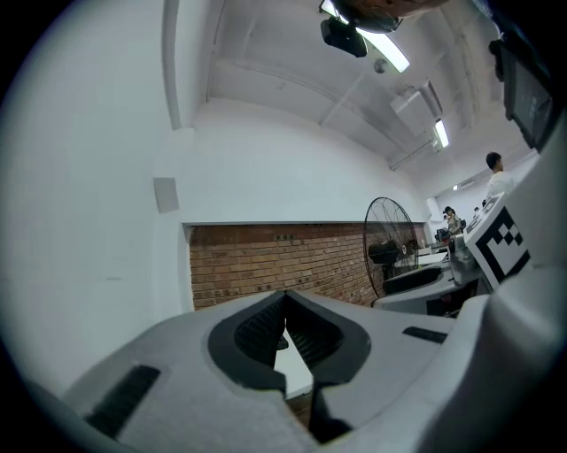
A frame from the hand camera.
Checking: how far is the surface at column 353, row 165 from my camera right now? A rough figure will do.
about 6 feet
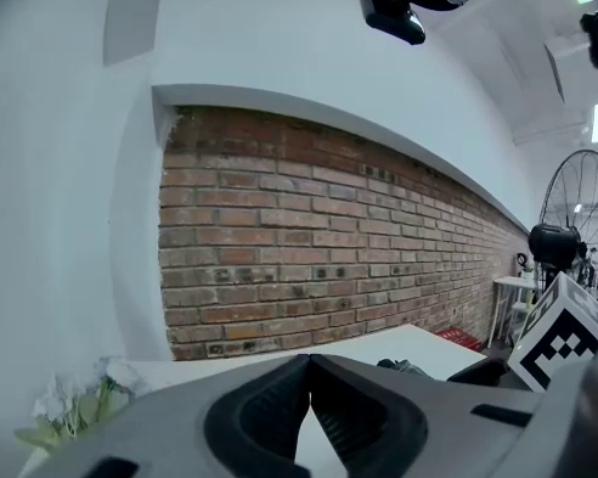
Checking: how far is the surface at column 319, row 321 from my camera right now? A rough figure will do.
about 2 feet
